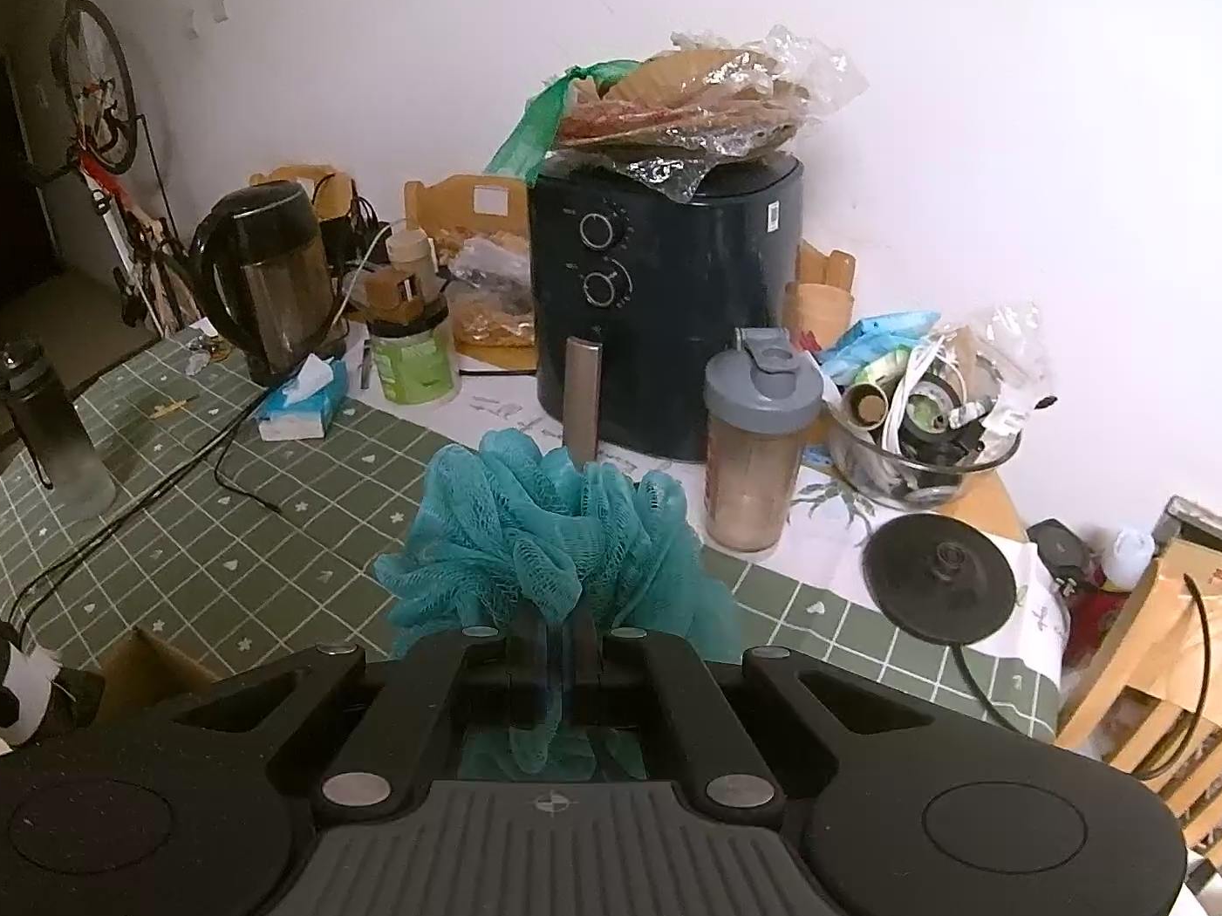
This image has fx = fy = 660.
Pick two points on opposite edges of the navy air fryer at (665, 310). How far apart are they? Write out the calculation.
True size ≈ 22.9 cm
Opposite edges: (535, 316), (781, 305)
Size in the image = √((781 - 535)² + (316 - 305)²) = 246 px
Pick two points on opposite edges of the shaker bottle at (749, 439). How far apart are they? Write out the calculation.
True size ≈ 7.1 cm
Opposite edges: (708, 439), (805, 439)
Size in the image = 805 - 708 = 97 px
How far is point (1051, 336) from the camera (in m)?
0.595
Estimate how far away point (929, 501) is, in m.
0.512
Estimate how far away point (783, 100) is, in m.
0.438
